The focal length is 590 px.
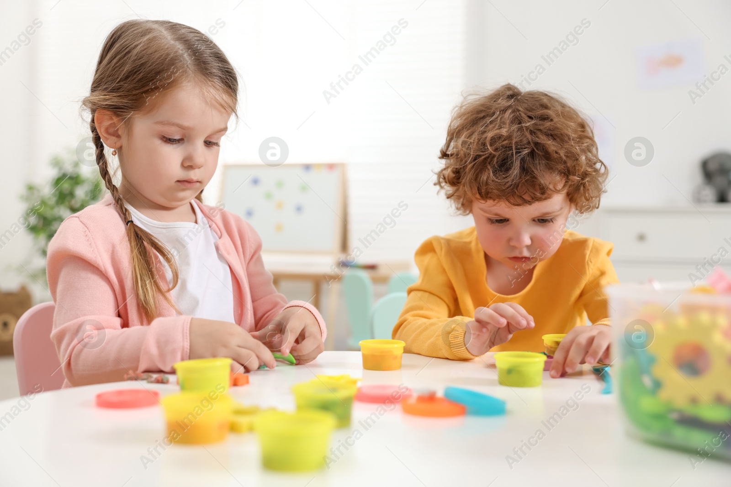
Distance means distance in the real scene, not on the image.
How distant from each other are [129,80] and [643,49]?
120 inches

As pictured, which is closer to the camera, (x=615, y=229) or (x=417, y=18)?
(x=615, y=229)

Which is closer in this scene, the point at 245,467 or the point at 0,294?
the point at 245,467

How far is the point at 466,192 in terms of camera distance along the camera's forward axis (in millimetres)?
1197

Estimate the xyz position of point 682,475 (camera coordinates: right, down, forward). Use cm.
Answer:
(24, 18, 45)

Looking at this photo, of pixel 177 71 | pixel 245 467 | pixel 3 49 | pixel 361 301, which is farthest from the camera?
pixel 3 49

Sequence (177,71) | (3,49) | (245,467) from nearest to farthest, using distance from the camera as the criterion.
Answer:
(245,467) < (177,71) < (3,49)

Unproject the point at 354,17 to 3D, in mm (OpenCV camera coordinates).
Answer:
(-71, -1443, 3762)

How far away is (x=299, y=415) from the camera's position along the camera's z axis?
49cm

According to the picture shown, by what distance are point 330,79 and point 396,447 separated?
3.51 meters

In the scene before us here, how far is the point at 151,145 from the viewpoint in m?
1.01

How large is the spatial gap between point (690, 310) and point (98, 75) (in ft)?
3.49

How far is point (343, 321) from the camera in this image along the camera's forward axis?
3883 mm

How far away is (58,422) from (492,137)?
88cm

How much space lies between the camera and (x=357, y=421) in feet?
1.93

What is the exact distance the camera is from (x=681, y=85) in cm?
319

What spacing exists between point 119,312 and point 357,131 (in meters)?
2.95

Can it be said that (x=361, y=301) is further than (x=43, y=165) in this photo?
No

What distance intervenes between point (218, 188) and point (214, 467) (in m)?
3.58

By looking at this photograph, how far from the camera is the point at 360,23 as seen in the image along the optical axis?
375cm

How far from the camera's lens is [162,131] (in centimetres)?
101

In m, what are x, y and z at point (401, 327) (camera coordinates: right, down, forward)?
(0.07, 0.16, 1.11)

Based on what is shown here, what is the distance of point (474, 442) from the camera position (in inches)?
20.8
